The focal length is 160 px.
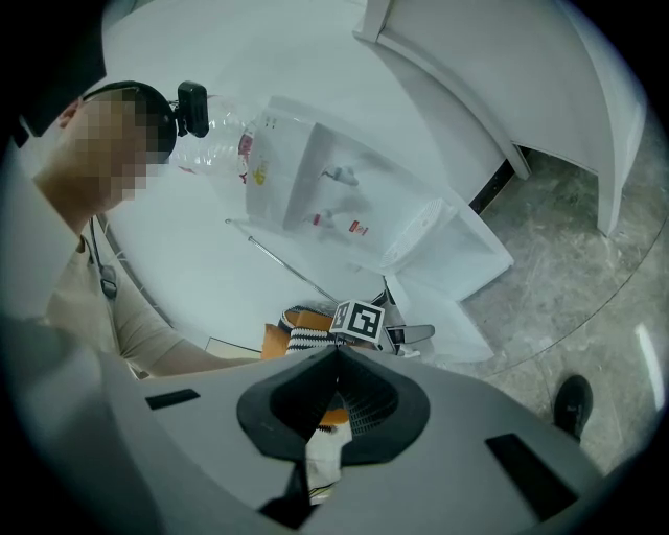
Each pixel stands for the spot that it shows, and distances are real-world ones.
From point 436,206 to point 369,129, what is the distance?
1.194 feet

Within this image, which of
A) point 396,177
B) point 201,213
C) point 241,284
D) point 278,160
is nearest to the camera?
point 278,160

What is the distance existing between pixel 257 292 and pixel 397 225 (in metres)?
1.074

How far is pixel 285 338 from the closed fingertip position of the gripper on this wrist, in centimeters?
109.8

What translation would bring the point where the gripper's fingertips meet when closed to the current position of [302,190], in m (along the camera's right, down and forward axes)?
(-0.069, -0.223, 0.209)

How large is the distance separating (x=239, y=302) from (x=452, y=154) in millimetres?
1674

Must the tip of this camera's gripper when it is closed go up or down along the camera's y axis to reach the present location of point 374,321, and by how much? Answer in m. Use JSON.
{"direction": "down", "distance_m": 0.038}

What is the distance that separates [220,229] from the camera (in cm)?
72.6

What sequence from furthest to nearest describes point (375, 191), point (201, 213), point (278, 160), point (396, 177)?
1. point (201, 213)
2. point (375, 191)
3. point (396, 177)
4. point (278, 160)

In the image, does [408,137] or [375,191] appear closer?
[375,191]

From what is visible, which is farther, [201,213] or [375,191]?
[201,213]

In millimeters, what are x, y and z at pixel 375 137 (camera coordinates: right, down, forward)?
(66, -230, 224)

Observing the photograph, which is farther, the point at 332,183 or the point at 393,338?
the point at 332,183

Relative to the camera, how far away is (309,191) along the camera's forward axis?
0.327 m

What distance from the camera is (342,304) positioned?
0.315m

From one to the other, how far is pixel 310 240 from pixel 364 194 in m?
0.177

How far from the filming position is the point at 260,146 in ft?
0.779

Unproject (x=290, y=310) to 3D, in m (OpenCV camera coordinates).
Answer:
(-0.343, 0.297, 1.090)

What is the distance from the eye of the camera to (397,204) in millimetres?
337

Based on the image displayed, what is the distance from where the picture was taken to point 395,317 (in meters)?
0.949

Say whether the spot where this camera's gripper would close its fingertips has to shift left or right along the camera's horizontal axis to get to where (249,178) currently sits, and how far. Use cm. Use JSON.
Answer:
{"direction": "left", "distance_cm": 18.0}

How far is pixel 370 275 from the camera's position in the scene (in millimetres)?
908

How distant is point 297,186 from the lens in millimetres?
301

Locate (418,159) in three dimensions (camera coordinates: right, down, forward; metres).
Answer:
(0.292, -0.399, 0.467)

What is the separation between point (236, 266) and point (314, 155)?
3.027ft

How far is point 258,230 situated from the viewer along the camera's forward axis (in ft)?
2.391

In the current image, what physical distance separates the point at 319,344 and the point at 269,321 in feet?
2.564
